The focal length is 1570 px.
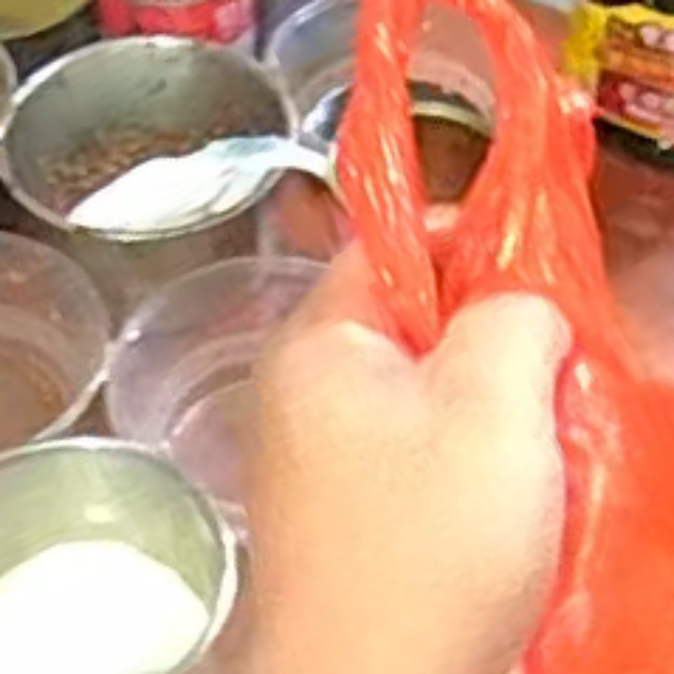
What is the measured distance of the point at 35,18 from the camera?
1126mm

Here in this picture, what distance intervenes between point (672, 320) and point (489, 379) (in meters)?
0.664

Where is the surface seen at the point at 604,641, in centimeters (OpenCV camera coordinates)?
(5.3, 6.0, 32.4)

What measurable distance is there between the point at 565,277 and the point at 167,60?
2.210 ft

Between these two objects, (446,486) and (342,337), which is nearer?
(446,486)

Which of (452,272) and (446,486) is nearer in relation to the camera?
(446,486)

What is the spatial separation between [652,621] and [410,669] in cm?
7.2

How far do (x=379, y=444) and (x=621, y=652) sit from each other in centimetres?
7.1

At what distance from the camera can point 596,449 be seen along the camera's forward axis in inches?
13.13

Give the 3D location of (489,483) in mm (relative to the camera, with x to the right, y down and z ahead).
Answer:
(28, 27, 297)

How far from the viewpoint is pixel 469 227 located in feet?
1.171

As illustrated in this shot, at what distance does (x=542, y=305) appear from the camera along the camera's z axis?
334 millimetres

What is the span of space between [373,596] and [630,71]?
0.754 m

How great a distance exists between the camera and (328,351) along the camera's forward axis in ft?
1.068

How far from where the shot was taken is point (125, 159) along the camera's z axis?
1.000m

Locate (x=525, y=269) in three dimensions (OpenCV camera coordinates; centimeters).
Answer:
(3.9, -1.4, 33.2)

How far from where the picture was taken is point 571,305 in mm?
343

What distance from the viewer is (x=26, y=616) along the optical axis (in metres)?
0.822

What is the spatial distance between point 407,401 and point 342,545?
3.0 centimetres

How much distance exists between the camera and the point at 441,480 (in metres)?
0.293
